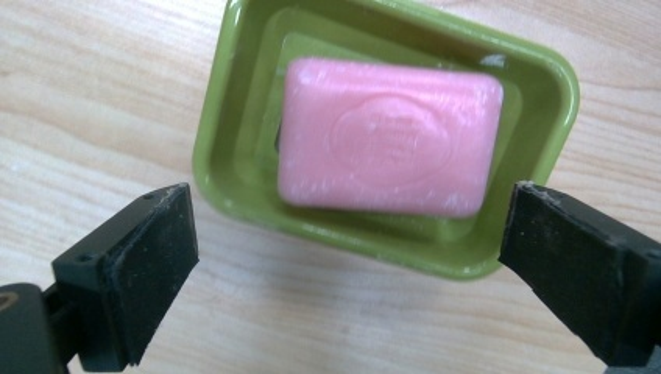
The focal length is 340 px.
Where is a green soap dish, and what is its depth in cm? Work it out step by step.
Pixel: (393, 31)
Opposite edges: (211, 76), (548, 174)
Span in the image = sqrt((548 - 211)^2 + (174 - 76)^2) = 351 px
Actual span ≈ 12.6 cm
Depth = focal length * actual span / span in the image = 340 * 12.6 / 351 = 12.2 cm
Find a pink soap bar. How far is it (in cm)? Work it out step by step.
Pixel: (388, 128)
Opposite edges: (280, 129), (492, 149)
Span in the image = sqrt((492 - 280)^2 + (149 - 129)^2) = 213 px
Actual span ≈ 7.2 cm
Depth = focal length * actual span / span in the image = 340 * 7.2 / 213 = 11.5 cm
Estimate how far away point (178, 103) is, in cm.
14.9
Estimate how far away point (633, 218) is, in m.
0.167
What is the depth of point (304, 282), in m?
0.173
